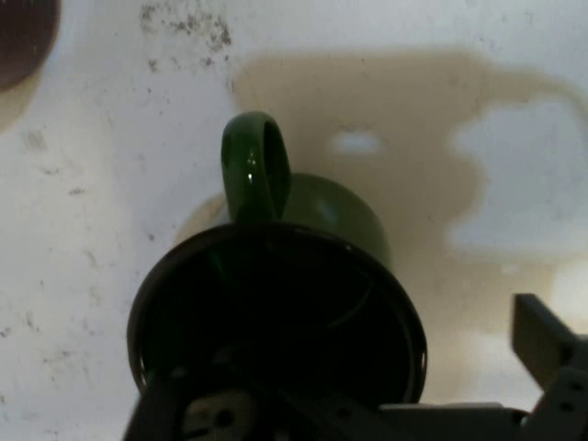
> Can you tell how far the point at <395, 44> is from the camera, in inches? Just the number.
8.1
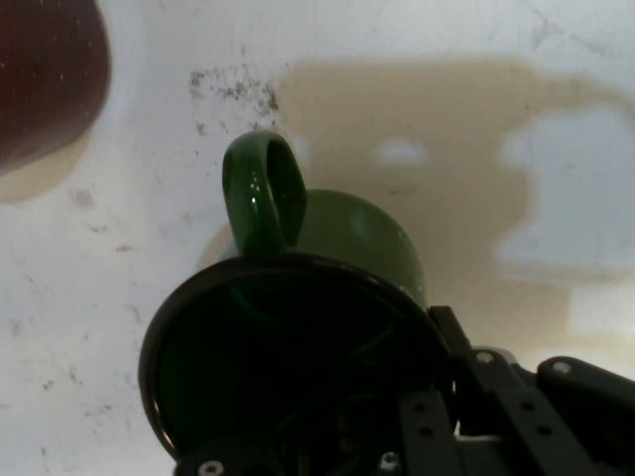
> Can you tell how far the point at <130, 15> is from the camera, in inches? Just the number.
8.8
